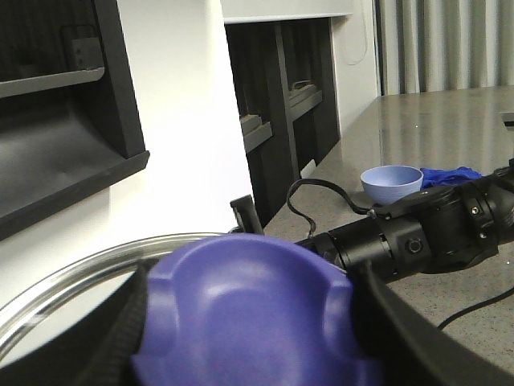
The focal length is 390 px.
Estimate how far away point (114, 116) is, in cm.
45.9
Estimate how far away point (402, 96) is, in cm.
250.3
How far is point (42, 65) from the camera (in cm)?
42.2
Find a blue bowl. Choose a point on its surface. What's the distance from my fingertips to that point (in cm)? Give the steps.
Where the fingertips would meet: at (256, 289), depth: about 11.6 cm
Blue bowl: at (391, 181), depth: about 103.5 cm
Forward = object depth - fingertip depth = 103.5 - 11.6 = 91.9 cm
Right of the fingertips: about 34.9 cm
Down from the fingertips: about -2.2 cm
Distance = sqrt(forward^2 + right^2 + down^2) = sqrt(91.9^2 + 34.9^2 + (-2.2)^2) = 98.3 cm
